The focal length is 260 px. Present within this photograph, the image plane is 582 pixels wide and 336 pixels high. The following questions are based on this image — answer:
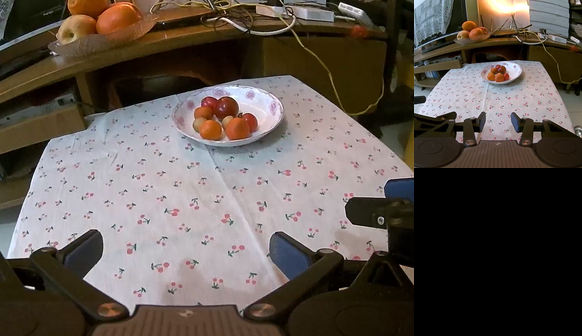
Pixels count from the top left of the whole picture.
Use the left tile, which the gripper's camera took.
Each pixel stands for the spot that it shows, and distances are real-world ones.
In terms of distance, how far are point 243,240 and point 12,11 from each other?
0.774 m

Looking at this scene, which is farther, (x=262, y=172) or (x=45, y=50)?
(x=45, y=50)

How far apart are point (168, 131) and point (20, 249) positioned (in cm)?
30.3

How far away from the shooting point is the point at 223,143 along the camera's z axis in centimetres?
35.1

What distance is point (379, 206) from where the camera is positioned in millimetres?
128

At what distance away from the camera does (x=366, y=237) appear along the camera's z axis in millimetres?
244

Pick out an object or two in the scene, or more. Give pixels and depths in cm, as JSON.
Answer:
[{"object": "cherry-print cloth", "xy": [201, 195], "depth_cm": 32.2}, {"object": "white floral plate", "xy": [270, 105], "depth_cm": 42.9}]

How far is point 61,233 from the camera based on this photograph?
11.14 inches

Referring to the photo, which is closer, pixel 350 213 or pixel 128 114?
pixel 350 213

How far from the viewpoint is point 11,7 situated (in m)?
0.443

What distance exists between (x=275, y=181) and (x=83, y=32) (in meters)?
0.422

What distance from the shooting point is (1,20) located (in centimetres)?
43.4

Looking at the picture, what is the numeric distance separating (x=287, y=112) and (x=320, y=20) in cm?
41.2

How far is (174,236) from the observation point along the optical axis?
27.8 centimetres

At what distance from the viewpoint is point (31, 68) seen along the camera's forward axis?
0.494 metres

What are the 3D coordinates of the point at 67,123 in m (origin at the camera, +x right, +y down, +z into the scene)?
(-0.278, -0.091, 0.458)

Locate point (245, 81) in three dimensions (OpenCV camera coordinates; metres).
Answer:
(0.087, -0.194, 0.554)

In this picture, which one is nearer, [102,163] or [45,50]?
[102,163]
